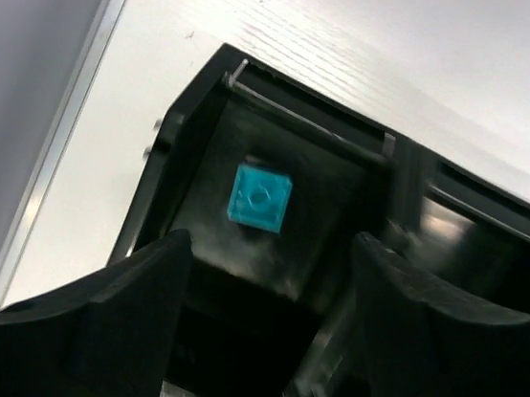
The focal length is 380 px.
how far left-right is the black tray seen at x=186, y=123 relative to the hand
No need to be exact.
4 centimetres left.

How distant is the teal brick from the gripper fingertips? No need to be exact.
About 8 centimetres.

what depth is the black tray at
No need to be exact.
About 16 centimetres.

